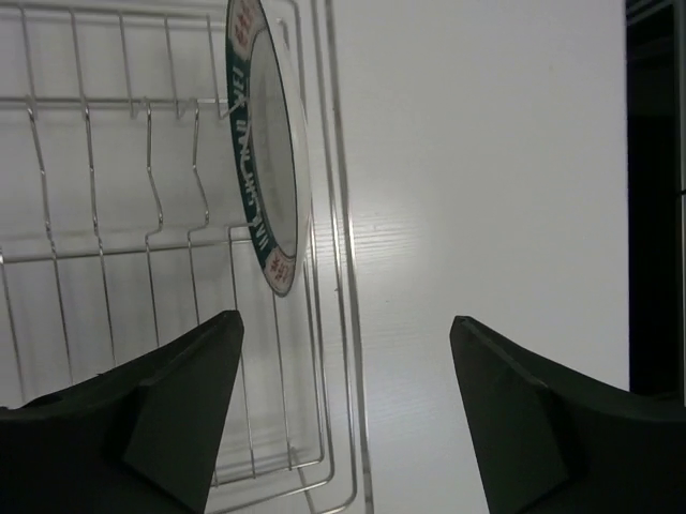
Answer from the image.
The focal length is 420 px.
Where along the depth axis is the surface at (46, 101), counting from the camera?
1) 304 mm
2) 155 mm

1) 304 mm

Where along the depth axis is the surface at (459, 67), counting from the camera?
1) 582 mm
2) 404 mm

2) 404 mm

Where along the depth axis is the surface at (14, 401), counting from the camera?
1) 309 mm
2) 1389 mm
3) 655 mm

1) 309 mm

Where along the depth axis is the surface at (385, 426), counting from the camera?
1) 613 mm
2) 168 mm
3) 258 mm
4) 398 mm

4) 398 mm

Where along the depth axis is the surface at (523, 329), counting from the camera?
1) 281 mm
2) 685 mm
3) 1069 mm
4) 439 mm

4) 439 mm

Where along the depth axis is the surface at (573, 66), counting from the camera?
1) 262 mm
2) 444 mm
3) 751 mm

2) 444 mm

